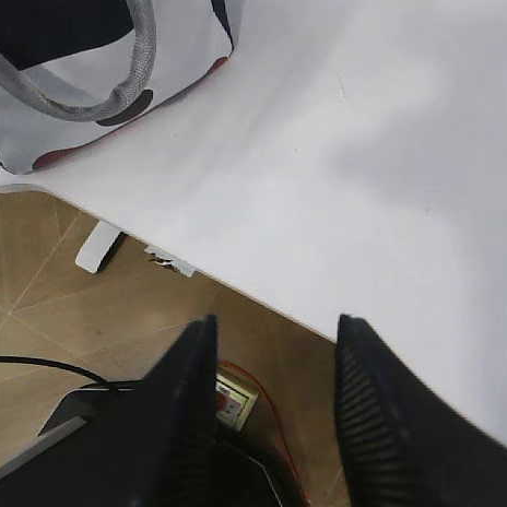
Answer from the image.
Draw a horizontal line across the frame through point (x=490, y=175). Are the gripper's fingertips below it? yes
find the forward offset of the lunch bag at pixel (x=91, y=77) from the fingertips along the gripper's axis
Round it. 0.32 m
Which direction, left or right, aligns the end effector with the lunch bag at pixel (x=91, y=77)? left
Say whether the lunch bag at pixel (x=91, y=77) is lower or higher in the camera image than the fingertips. higher
